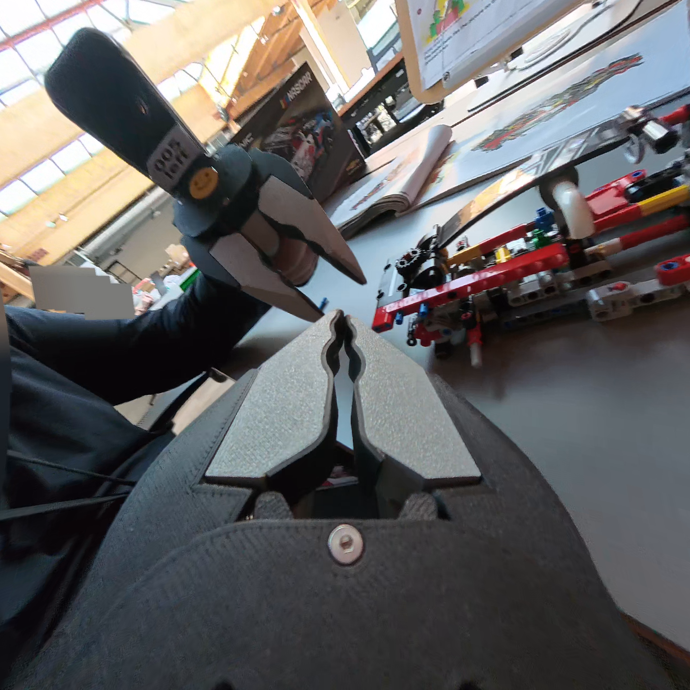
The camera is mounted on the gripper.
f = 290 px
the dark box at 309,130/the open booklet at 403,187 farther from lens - The dark box.
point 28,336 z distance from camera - 0.34 metres.
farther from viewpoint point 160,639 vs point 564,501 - Point 564,501.
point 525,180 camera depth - 0.14 metres.
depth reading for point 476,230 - 0.26 metres.
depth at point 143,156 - 0.18 metres.
